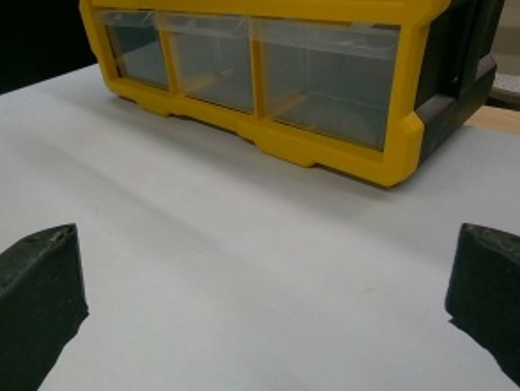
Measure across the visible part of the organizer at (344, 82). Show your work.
Real span ≈ 38.7 cm
Edges: (115, 92), (487, 92)
Span in pixels = 487 - 115 = 372 px
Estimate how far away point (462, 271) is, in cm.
7.7
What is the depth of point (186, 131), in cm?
38.8
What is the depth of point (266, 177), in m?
0.302
